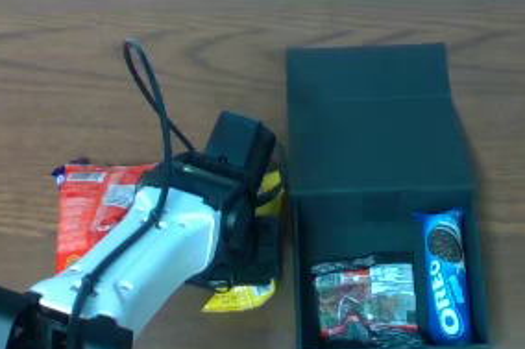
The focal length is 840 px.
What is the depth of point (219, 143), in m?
0.72
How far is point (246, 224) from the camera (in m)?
0.71
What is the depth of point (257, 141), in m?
0.74
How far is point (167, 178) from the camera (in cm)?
65.2
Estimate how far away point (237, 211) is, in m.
0.66
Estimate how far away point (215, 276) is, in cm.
83.1
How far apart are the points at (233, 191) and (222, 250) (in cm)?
5.1
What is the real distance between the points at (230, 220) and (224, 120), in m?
0.11
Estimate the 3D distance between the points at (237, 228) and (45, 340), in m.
0.21
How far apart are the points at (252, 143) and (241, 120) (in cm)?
2.1
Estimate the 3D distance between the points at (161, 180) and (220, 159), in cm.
8.6
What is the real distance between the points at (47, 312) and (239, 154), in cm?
27.8
